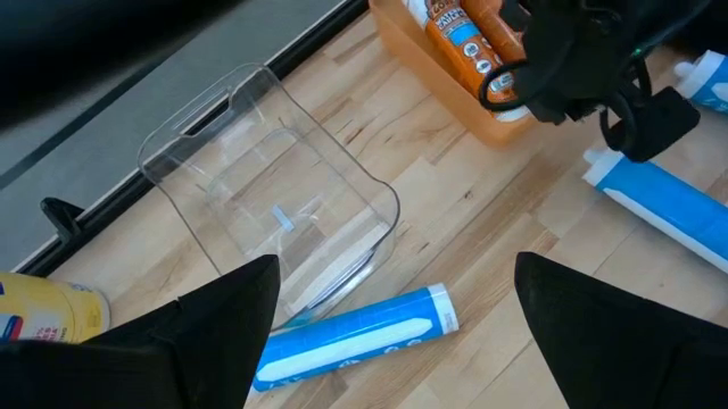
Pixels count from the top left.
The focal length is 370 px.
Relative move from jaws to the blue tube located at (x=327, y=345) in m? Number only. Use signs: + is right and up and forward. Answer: [-0.048, -0.181, 0.180]
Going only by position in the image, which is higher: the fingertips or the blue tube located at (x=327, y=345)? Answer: the fingertips
